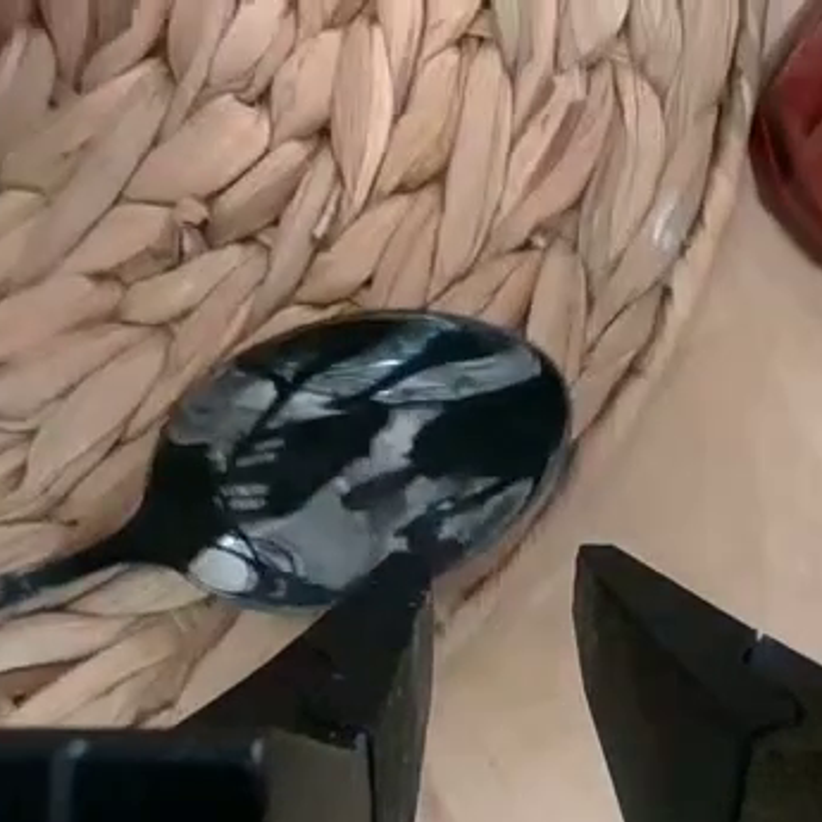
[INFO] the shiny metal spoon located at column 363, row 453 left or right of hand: left
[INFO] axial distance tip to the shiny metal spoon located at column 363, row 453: 1.8 cm
